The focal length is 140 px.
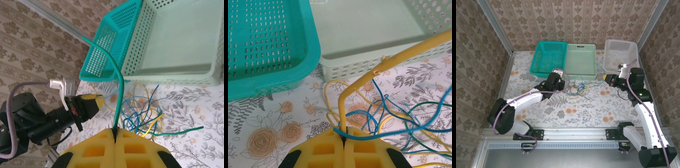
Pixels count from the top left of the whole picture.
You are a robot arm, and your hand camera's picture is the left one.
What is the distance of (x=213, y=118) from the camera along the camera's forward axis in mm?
284

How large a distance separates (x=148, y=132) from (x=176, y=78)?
166 mm

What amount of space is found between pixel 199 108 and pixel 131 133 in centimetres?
29.6

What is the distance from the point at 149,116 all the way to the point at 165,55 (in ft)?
0.66

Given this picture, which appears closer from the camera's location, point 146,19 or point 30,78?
point 146,19

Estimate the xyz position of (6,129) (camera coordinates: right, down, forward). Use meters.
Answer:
(-0.246, 0.106, 0.311)

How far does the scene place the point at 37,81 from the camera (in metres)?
0.77

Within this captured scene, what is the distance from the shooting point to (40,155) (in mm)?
768

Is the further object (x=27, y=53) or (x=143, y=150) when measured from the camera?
(x=27, y=53)

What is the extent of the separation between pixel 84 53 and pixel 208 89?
815mm

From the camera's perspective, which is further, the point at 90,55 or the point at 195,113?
the point at 90,55

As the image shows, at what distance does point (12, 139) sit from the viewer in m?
0.28

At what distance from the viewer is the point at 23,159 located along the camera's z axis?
0.71 metres

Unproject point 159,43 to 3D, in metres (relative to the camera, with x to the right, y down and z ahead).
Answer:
(0.164, -0.140, 0.473)

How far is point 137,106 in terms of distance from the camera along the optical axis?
447 millimetres

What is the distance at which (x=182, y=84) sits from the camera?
0.35 metres

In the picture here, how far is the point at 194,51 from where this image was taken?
0.37m
